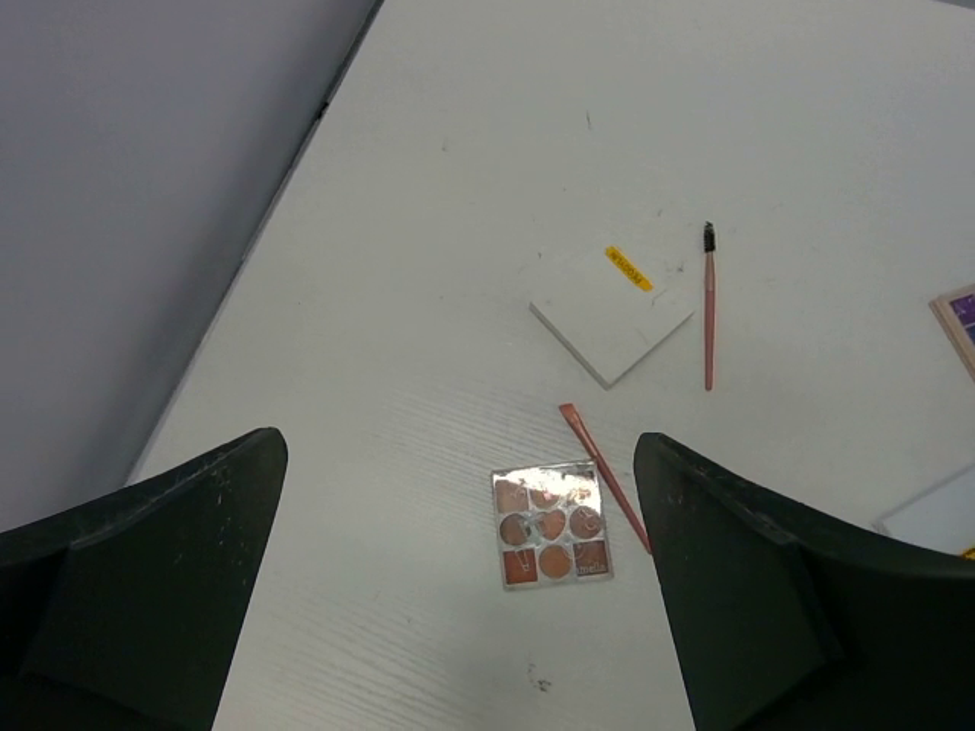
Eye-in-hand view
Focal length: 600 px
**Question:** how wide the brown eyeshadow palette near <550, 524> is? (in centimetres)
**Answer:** Close to 6.4 centimetres.

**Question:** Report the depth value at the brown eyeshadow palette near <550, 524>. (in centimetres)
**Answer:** It's 35.1 centimetres away.

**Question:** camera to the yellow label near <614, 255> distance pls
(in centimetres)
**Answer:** Roughly 39.4 centimetres.

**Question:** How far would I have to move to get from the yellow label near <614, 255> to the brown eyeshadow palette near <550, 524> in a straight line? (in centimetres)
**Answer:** Roughly 17.9 centimetres in a straight line.

